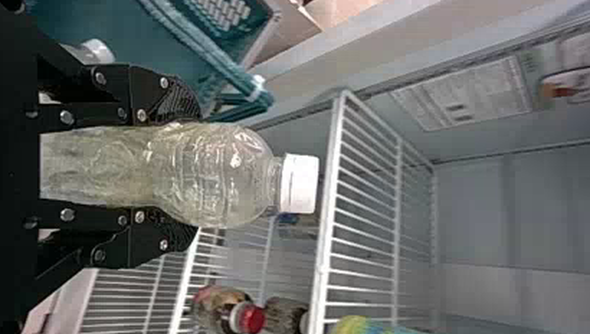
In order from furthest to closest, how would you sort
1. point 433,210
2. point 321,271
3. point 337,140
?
point 433,210
point 337,140
point 321,271

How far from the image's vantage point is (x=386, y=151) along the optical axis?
480 millimetres

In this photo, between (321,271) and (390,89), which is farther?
(390,89)

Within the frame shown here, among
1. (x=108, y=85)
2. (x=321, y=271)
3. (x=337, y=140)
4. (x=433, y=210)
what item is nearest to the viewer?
(x=108, y=85)

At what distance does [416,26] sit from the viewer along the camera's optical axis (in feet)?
0.993

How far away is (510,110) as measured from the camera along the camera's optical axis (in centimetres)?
40.6

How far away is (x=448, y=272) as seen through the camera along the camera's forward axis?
1.804 feet

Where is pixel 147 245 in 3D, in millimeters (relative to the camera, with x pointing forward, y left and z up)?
(144, 67, -36)

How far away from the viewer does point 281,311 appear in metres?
0.576

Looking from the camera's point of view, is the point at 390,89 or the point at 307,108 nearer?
the point at 390,89

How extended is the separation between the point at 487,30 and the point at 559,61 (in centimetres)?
9.3

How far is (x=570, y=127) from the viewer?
1.397ft

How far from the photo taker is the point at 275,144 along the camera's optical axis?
24.70 inches

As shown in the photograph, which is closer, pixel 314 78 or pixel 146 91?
pixel 146 91

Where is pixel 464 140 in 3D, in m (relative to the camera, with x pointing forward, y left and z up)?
(0.509, -0.280, 0.044)

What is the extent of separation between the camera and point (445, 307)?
53.5cm

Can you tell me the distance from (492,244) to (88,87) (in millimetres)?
606

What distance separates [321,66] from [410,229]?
359 millimetres

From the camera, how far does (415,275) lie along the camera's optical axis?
513 mm

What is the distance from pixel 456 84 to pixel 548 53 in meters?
0.090

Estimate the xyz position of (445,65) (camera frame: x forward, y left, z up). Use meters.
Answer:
(0.345, -0.169, 0.114)
